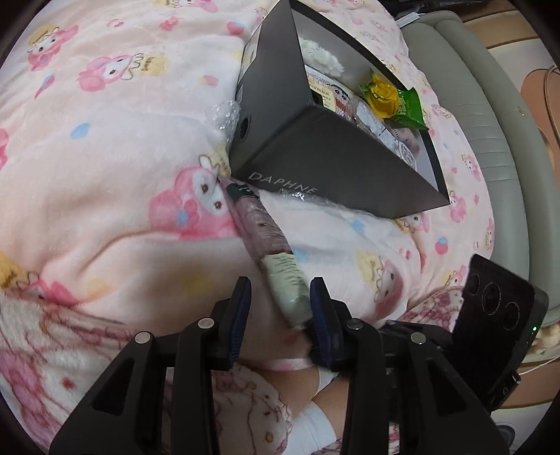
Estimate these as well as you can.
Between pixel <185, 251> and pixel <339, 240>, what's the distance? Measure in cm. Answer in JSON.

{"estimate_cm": 14.1}

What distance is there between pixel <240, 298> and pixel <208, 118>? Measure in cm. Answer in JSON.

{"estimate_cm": 14.5}

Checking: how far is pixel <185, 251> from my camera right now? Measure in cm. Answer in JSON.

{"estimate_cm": 12.7}

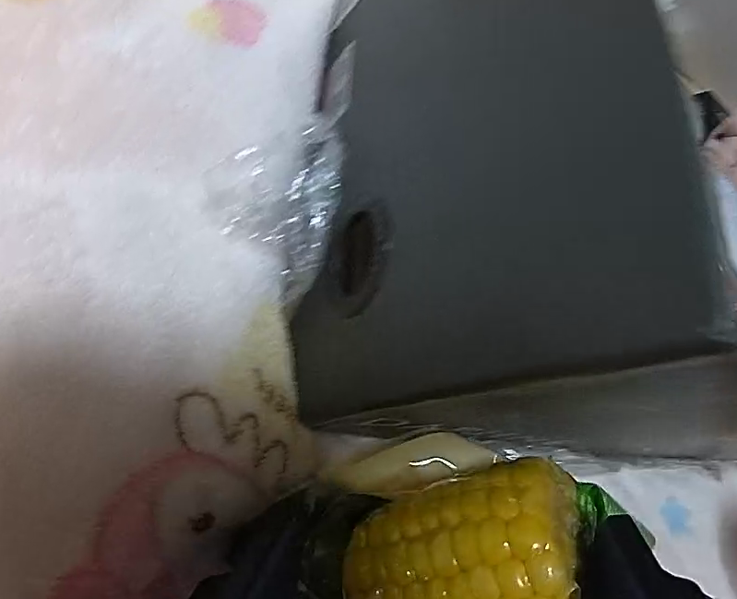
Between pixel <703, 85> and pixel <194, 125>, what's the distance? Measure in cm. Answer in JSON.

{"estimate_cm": 31.8}

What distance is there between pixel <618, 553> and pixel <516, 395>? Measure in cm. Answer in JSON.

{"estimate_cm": 3.6}

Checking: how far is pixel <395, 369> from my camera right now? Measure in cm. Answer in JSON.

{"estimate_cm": 10.1}

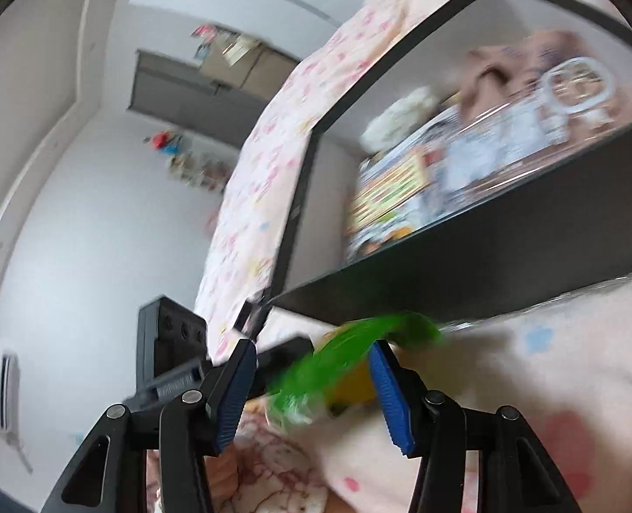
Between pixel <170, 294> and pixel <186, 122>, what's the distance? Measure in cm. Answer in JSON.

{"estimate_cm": 189.7}

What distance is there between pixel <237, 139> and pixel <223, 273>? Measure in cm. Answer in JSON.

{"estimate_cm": 247.4}

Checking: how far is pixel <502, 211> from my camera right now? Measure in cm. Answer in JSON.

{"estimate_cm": 7.0}

